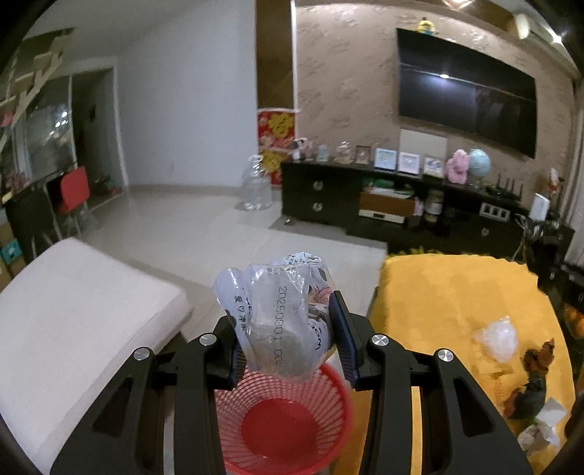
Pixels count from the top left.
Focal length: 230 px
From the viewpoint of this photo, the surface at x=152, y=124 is 2.05 metres away.
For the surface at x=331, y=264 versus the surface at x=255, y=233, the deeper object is the surface at x=255, y=233.
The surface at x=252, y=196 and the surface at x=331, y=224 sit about 0.68 metres from each other.
